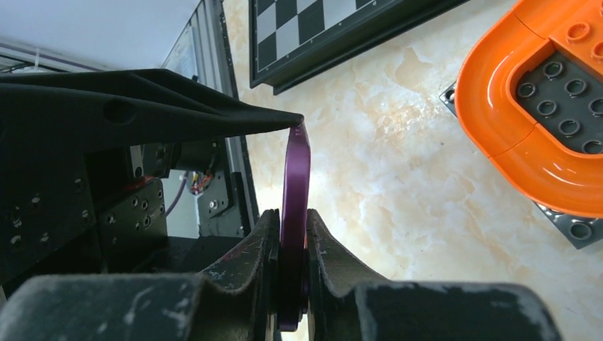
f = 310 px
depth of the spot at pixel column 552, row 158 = 0.165 m.
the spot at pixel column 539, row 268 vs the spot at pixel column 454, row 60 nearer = The spot at pixel column 539, row 268.
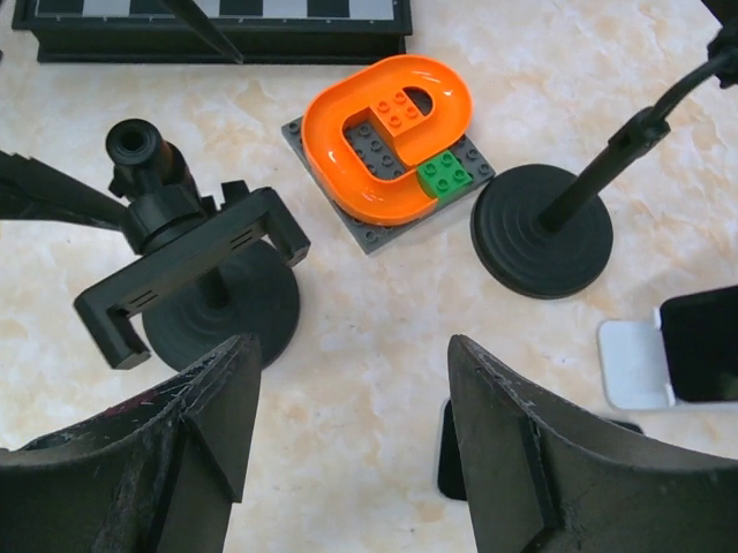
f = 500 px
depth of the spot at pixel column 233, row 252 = 0.170 m.
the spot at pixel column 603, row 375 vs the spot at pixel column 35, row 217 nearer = The spot at pixel column 35, row 217.
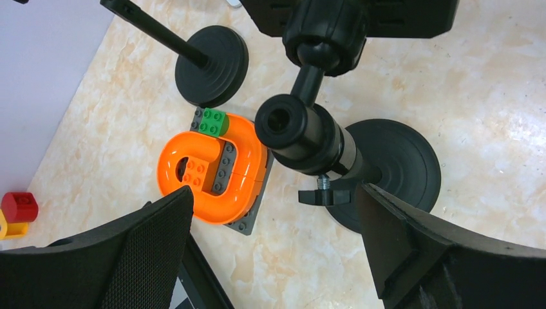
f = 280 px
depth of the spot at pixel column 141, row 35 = 0.457 m.
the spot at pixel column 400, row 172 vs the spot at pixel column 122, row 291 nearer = The spot at pixel column 122, row 291.
